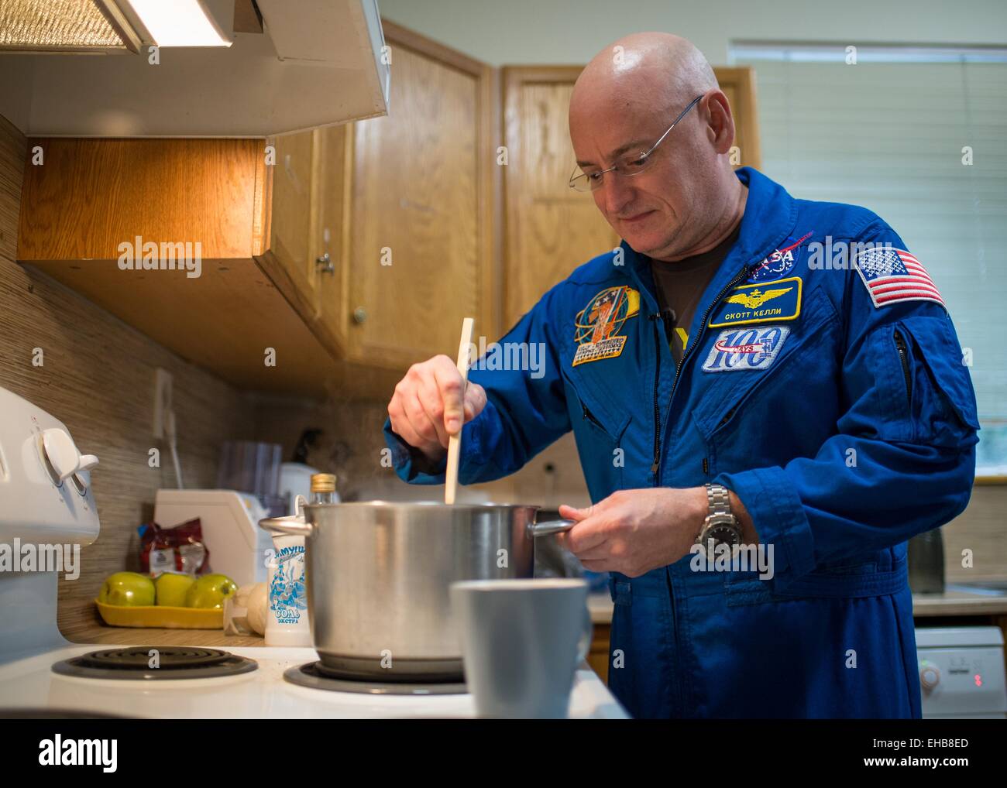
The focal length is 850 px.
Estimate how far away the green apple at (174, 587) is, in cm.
114.6
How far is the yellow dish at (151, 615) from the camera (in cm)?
110.1
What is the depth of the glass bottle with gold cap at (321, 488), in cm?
93.5
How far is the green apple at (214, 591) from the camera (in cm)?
113.1
